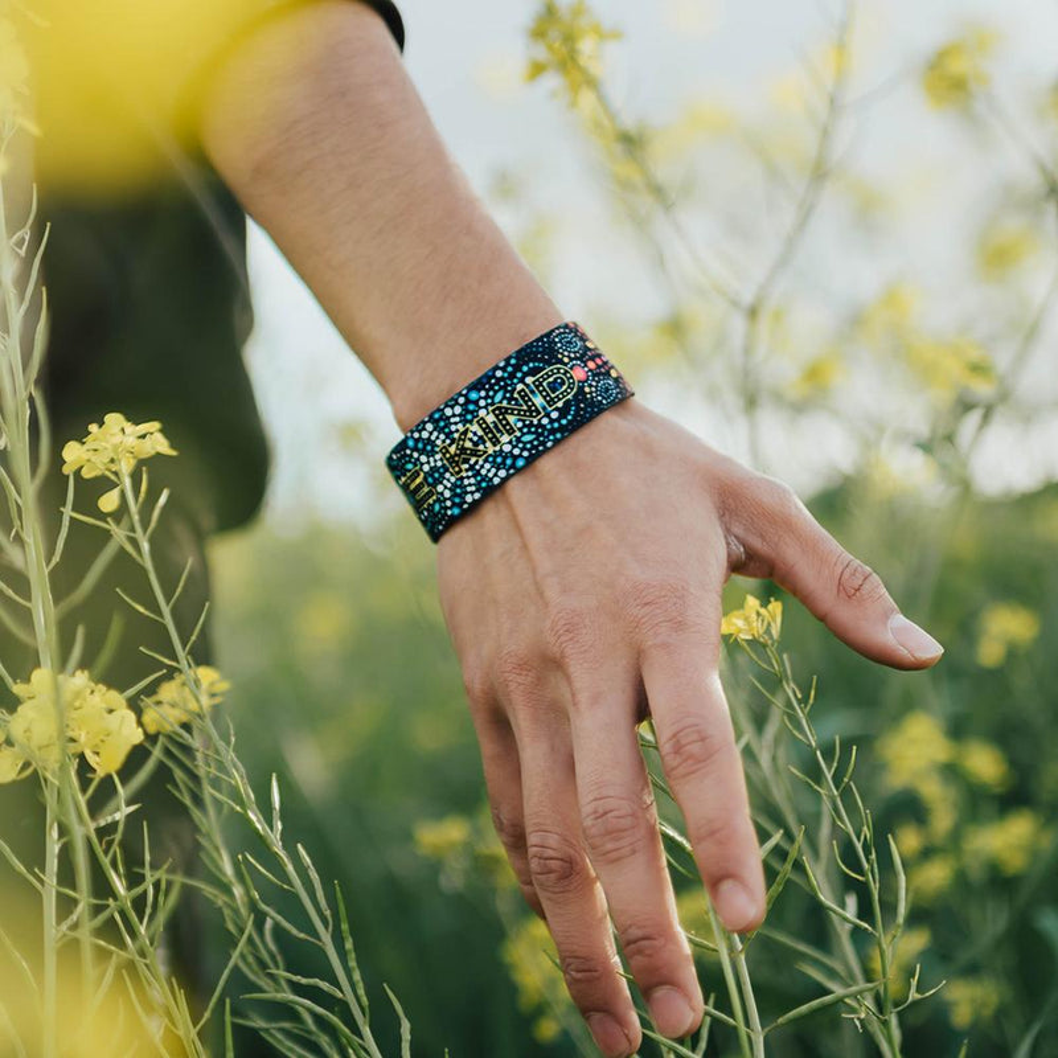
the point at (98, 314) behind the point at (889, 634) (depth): 122 mm
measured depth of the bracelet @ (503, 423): 472 mm
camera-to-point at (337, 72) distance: 491 mm
